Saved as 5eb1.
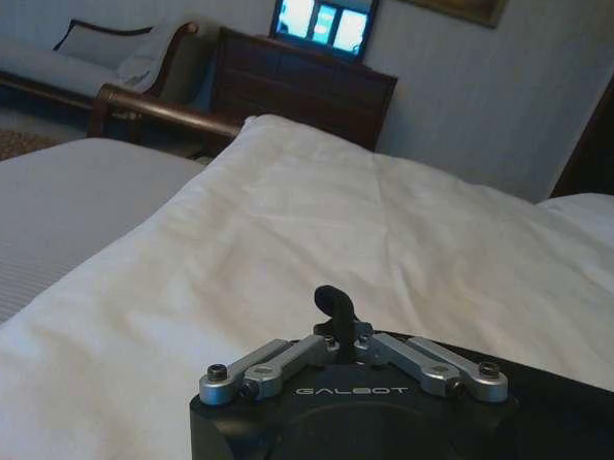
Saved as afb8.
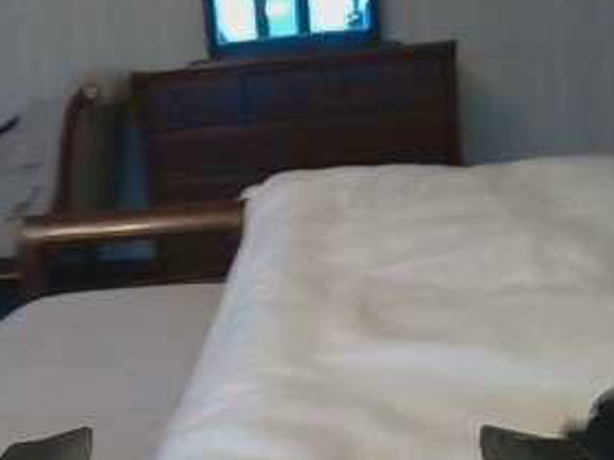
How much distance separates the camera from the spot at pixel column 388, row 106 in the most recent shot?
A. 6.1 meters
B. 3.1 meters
B.
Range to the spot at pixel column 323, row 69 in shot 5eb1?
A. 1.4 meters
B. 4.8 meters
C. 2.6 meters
C.
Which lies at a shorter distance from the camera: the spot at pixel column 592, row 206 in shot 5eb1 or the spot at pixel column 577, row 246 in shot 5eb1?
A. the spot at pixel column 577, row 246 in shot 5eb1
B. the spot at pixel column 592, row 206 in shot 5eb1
A.
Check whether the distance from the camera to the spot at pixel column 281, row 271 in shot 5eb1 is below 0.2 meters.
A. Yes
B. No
B.
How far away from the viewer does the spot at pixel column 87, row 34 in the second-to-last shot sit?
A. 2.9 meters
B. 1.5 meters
A.
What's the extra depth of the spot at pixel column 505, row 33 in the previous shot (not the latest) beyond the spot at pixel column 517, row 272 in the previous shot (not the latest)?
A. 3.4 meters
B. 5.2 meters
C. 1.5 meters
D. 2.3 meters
D.
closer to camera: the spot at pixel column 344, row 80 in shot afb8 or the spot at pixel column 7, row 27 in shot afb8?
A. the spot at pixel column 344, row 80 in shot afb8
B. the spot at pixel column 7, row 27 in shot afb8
A.
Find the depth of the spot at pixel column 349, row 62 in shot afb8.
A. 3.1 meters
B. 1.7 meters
A.
